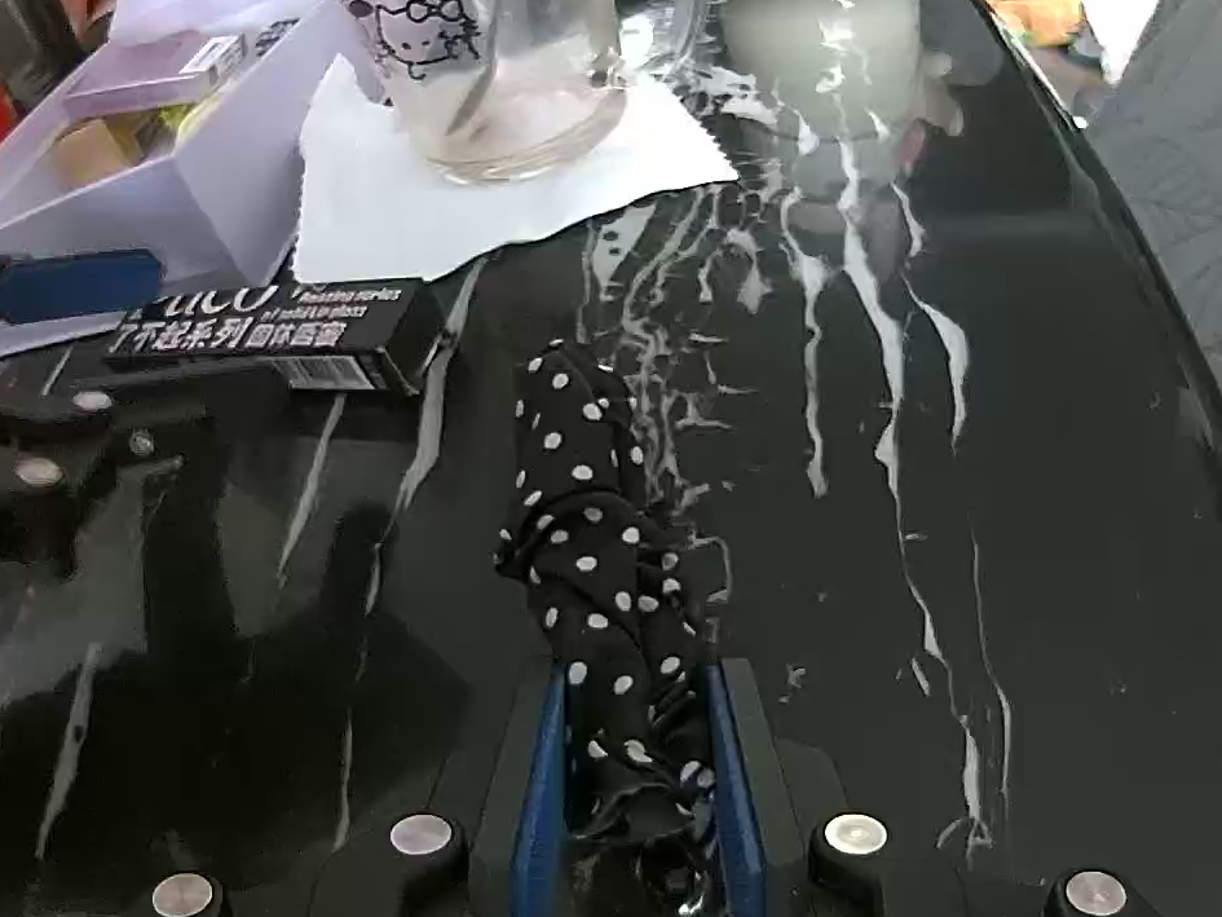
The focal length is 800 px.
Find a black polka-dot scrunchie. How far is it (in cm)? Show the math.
Position in the image: (592, 554)
Opposite edges: (537, 619), (684, 578)
Apparent span = √((684 − 537)² + (619 − 578)²) = 153 px
True span ≈ 2.4 cm
Depth = focal length × true span ÷ apparent span = 800 × 2.4 ÷ 153 = 12.5 cm
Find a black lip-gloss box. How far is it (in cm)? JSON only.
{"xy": [334, 338], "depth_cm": 17.8}
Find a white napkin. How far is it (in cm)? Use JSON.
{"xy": [378, 208], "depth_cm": 23.8}
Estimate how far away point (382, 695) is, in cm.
14.3
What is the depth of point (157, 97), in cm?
29.2
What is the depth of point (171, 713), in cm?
14.9
